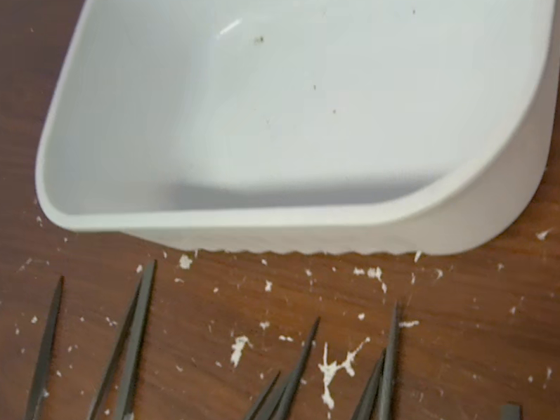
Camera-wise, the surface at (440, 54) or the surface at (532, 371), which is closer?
The surface at (532, 371).
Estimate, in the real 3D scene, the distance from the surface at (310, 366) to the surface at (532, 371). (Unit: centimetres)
10.1 centimetres.
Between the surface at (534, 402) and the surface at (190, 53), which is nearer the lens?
The surface at (534, 402).
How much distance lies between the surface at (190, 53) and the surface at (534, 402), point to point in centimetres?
28.2 centimetres.
